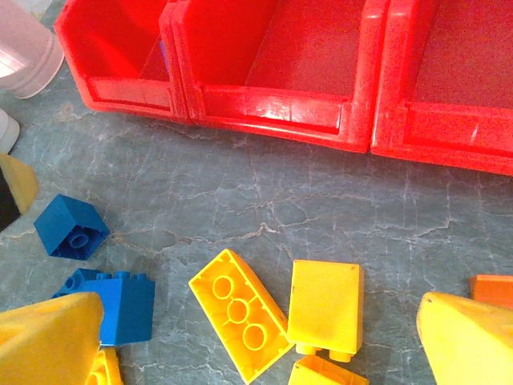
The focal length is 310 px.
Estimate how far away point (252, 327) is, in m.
0.167
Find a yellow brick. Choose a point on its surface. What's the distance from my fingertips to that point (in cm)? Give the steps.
Where the fingertips would meet: pixel (261, 307), depth ≈ 9.3 cm
Yellow brick: pixel (326, 294), depth ≈ 14.6 cm
Ahead = object depth - fingertip depth = 14.6 - 9.3 = 5.3 cm
Right of the fingertips ≈ 3.1 cm
Down from the fingertips ≈ 1.4 cm
Total distance = sqrt(ahead^2 + right^2 + down^2) = sqrt(5.3^2 + 3.1^2 + 1.4^2) = 6.3 cm
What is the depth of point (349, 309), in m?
0.141
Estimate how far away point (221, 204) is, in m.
0.222
